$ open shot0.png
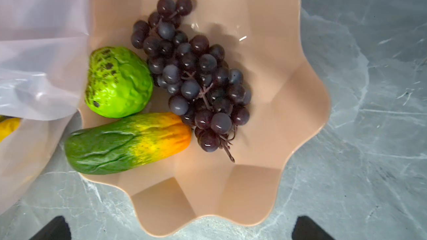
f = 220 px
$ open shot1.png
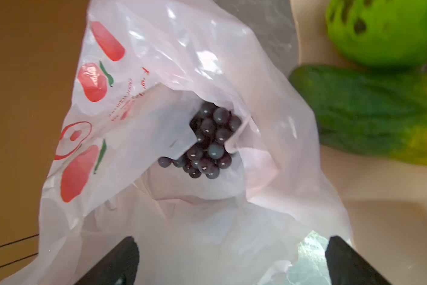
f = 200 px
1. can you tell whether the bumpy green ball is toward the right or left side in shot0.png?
left
